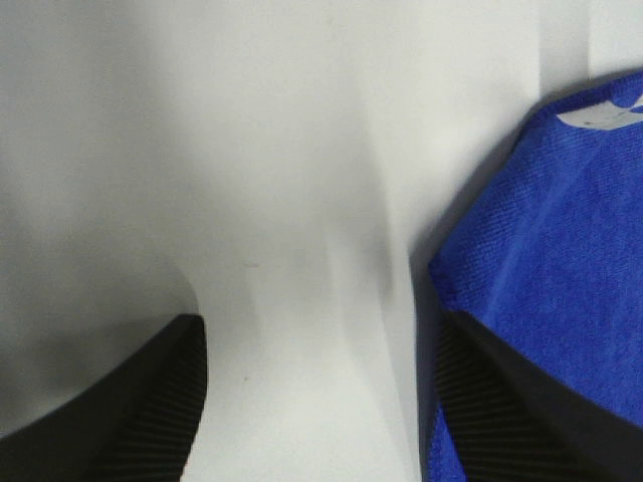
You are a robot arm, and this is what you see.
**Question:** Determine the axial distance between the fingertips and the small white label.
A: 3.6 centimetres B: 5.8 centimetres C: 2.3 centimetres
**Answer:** B

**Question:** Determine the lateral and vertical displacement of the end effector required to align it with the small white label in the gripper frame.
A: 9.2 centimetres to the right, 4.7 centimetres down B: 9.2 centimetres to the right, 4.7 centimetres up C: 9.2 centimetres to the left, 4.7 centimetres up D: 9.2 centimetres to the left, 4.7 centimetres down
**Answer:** B

